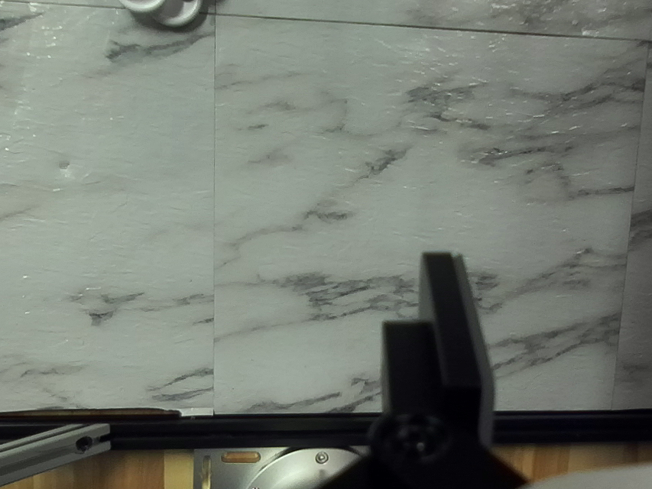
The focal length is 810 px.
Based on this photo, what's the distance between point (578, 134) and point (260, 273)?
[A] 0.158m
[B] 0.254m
B

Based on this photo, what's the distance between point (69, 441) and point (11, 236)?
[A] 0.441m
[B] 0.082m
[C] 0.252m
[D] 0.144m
D

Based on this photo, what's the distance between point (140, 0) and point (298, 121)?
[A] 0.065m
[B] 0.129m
B

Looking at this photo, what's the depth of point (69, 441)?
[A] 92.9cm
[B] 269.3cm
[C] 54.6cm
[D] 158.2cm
C

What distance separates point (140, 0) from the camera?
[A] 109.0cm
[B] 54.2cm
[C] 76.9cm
B

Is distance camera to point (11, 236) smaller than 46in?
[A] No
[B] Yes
B

